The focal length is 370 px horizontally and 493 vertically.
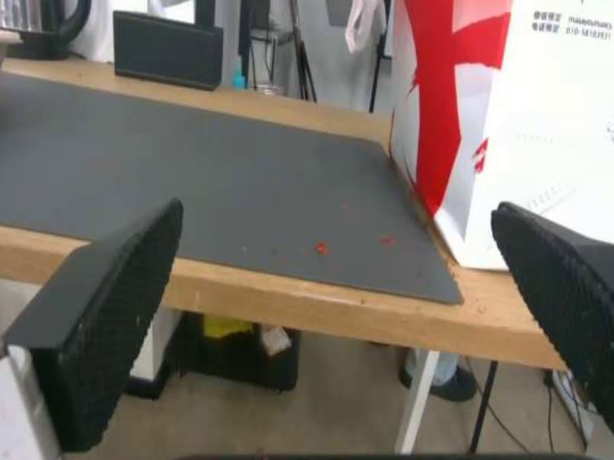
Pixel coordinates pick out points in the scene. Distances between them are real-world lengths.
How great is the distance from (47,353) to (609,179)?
36.8 cm

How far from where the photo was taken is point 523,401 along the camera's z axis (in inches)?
61.37

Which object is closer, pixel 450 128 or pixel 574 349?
pixel 574 349

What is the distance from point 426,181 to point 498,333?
13.7 cm

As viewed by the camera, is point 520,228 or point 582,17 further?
point 582,17

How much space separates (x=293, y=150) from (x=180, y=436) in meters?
0.94

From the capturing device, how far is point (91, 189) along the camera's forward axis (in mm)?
321

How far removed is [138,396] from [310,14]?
2.31 metres

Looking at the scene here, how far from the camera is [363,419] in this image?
1.38m

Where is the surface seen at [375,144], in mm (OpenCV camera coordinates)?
(115, -109, 627)

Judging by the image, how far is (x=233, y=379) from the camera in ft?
4.39

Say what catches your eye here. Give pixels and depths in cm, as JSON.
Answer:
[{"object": "takeout bag", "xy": [586, 106], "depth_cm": 27.8}]

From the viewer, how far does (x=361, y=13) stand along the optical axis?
1.212 ft

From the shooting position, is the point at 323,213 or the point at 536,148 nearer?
the point at 536,148

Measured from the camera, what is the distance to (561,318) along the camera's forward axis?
9.2 centimetres

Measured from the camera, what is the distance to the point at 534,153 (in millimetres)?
291

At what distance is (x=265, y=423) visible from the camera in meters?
1.28

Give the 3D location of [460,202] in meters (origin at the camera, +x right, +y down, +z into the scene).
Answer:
(0.132, -0.018, 0.319)
